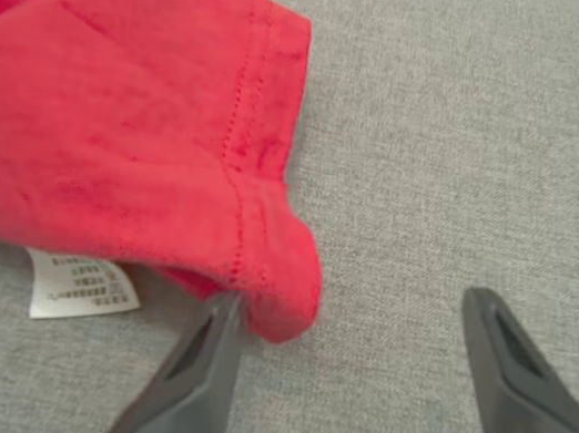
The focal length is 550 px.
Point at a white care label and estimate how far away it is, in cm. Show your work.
Location: (83, 287)
Opposite edges: (33, 283), (130, 280)
Size in pixels = sqrt((130 - 33)^2 + (283 - 280)^2) = 97 px
Real size ≈ 2.4 cm
Depth = focal length * real size / size in pixels = 550 * 2.4 / 97 = 13.6 cm
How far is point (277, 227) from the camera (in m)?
0.12
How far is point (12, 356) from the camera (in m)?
0.13
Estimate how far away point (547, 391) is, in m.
0.08
